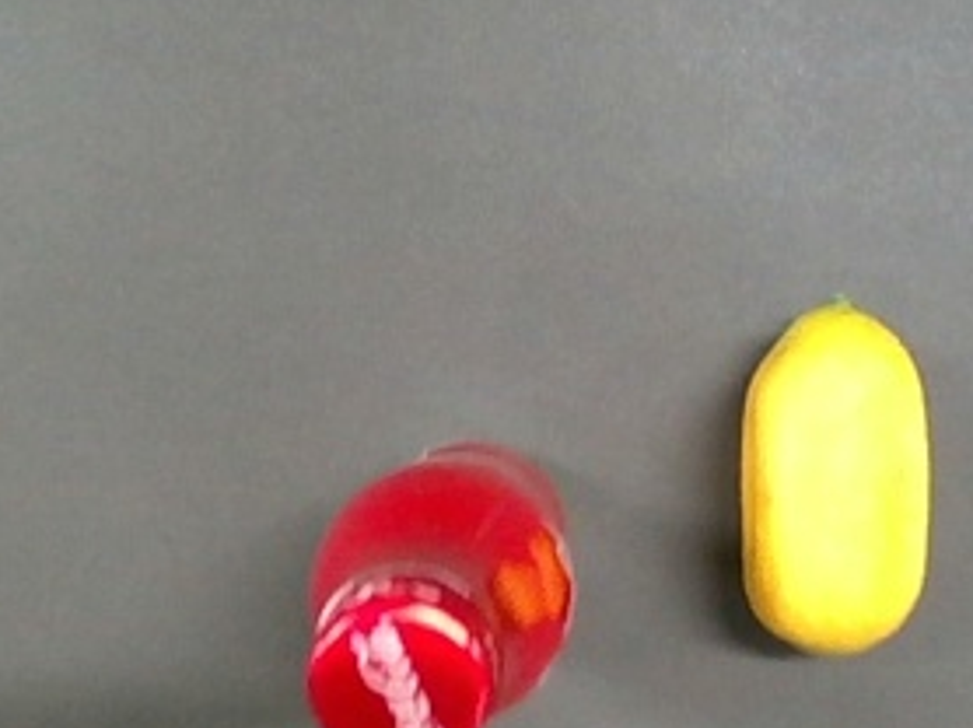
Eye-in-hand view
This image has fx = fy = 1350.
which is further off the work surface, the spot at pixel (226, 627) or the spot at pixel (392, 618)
The spot at pixel (392, 618).
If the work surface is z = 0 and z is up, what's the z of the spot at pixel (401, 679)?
About 0.186 m.
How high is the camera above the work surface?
About 0.370 m.
